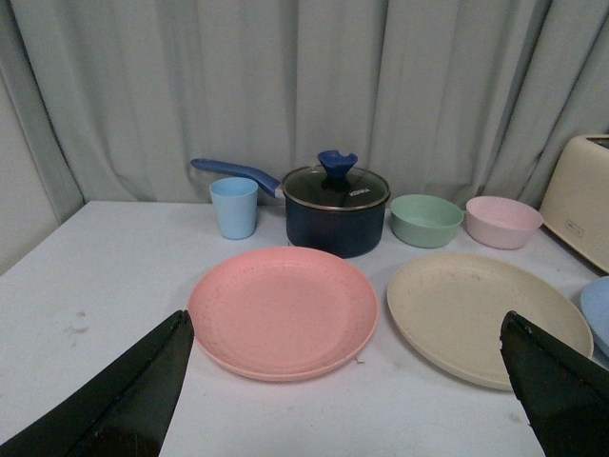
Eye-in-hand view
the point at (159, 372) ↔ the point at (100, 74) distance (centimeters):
63.6
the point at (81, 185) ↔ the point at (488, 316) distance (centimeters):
70.6
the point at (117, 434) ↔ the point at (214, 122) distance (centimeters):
60.1
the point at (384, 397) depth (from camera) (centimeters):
37.5
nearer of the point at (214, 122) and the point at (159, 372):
point at (159, 372)
